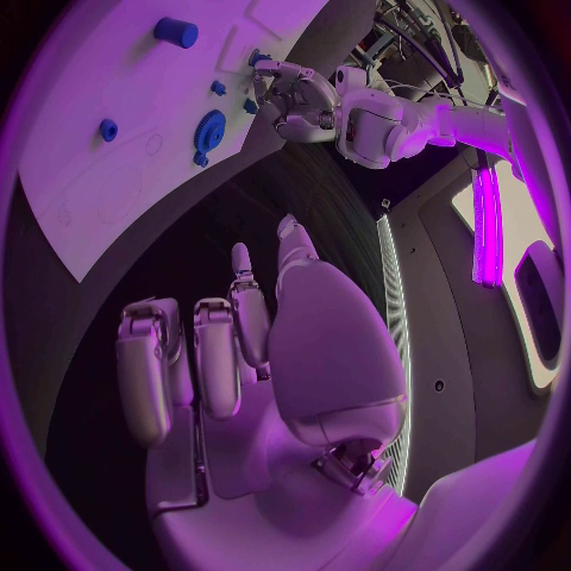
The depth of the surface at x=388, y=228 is 7 feet.
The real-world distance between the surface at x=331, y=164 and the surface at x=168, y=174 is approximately 8 feet.
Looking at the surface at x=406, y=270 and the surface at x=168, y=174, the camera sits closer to the surface at x=168, y=174.
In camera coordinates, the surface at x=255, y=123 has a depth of 1 foot.
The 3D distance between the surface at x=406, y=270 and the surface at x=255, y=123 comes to 6 feet.
